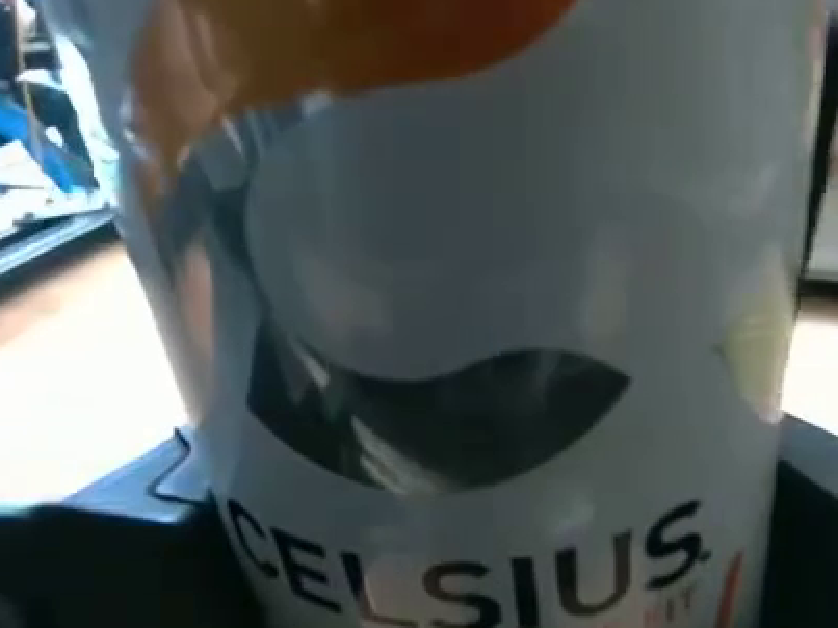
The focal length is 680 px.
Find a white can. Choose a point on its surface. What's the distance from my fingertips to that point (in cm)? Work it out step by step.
Where the fingertips would meet: at (504, 385), depth ≈ 10.9 cm
White can: at (456, 94), depth ≈ 4.5 cm
Forward = object depth − fingertip depth = 4.5 − 10.9 = -6.4 cm
Right of the fingertips ≈ -0.9 cm
Down from the fingertips ≈ -3.0 cm
Distance = √(forward² + right² + down²) = √((-6.4)² + (-0.9)² + (-3.0)²) = 7.1 cm
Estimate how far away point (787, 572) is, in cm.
7.0
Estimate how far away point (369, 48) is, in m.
0.04
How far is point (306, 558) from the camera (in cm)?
5.9
